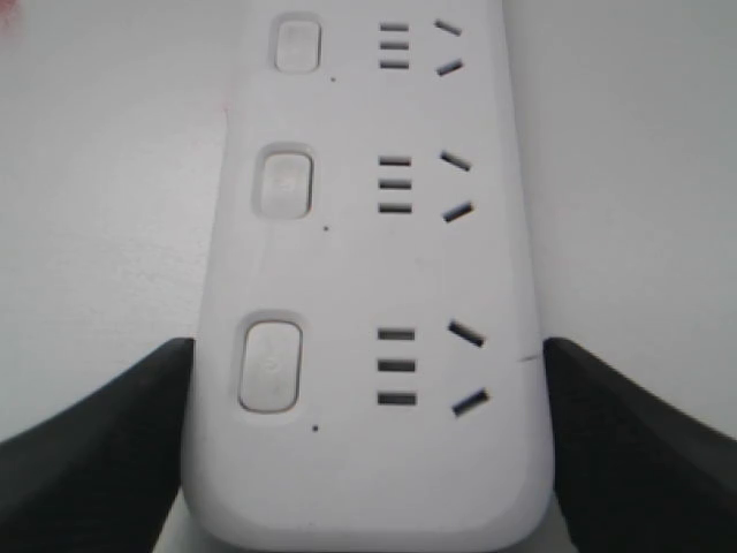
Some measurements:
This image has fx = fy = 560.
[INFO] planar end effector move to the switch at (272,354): left 0.020m; up 0.013m
